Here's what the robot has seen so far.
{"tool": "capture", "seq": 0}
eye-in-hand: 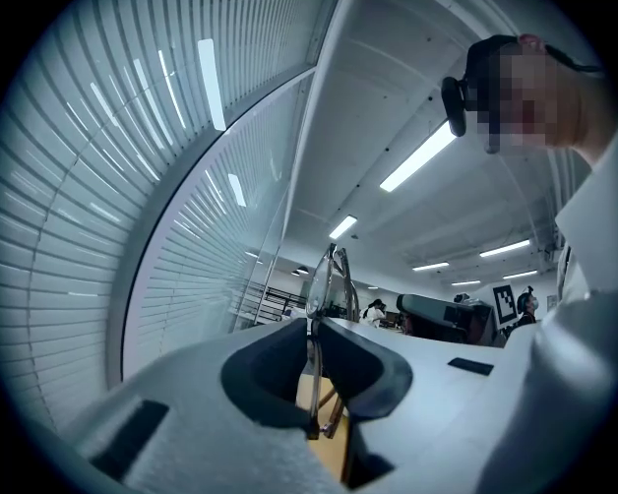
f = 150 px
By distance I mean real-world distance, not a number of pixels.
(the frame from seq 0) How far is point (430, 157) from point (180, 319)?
around 2.28 m
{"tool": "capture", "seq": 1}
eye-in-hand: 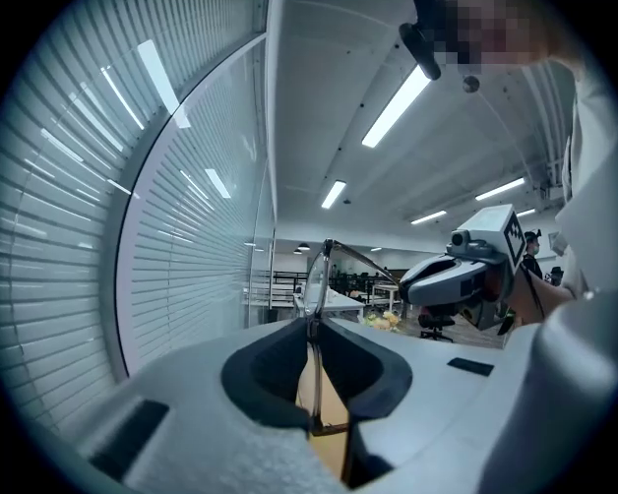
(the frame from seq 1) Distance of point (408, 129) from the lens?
around 1.97 m
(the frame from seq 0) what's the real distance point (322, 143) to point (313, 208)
around 2.16 m
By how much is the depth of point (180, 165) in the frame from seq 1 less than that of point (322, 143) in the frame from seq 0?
2.00 m
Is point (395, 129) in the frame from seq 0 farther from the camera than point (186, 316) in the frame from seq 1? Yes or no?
yes
